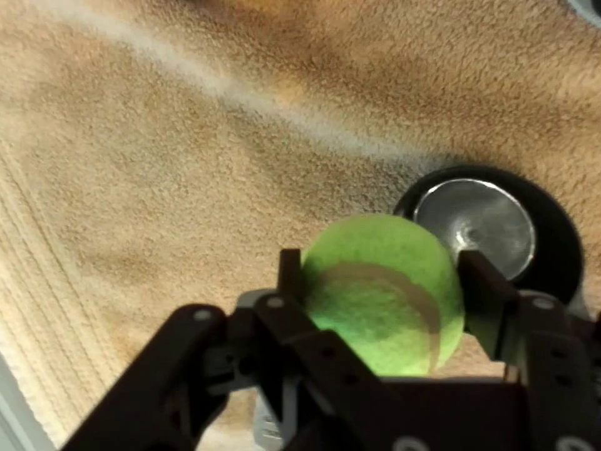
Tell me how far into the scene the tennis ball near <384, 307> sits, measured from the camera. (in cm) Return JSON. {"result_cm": 13.8}
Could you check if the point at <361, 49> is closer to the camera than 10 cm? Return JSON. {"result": false}
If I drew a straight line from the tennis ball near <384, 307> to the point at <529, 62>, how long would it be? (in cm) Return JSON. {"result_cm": 16.7}
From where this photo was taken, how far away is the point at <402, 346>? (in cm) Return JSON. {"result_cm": 13.9}
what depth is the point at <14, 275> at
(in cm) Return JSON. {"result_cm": 35.3}
